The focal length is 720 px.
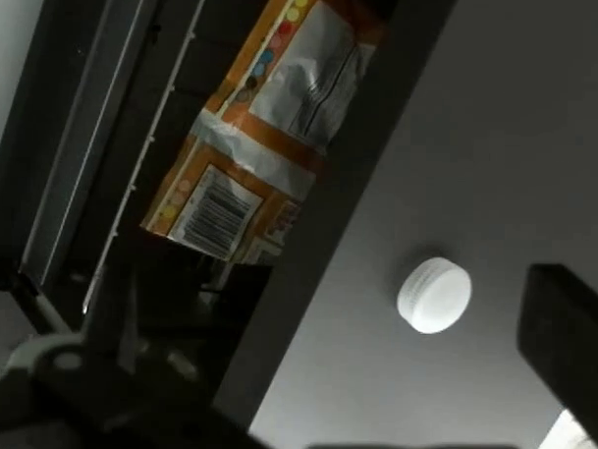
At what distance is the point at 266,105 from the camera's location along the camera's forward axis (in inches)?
11.85

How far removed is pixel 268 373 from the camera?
0.243m

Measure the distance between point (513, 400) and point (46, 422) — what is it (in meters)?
0.268

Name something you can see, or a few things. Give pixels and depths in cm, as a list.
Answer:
- oven (544, 92): 24.6 cm

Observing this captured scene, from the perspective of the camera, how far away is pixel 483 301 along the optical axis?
28.4cm

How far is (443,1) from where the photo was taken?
21.0 cm

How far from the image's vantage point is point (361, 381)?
0.268 metres

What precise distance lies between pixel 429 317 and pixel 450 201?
0.042 m

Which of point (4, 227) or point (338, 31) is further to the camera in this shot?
point (4, 227)

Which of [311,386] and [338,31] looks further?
[338,31]

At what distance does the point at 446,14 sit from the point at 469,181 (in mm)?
61

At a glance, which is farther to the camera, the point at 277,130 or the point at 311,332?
the point at 277,130

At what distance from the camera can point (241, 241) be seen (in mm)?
316

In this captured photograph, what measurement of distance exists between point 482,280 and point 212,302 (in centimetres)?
17.0

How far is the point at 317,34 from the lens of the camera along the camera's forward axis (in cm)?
29.8

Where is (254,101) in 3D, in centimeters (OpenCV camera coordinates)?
(-1.9, -5.1, 30.0)

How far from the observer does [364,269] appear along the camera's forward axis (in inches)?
9.42

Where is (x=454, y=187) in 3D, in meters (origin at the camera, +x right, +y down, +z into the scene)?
(0.049, -0.012, 0.243)
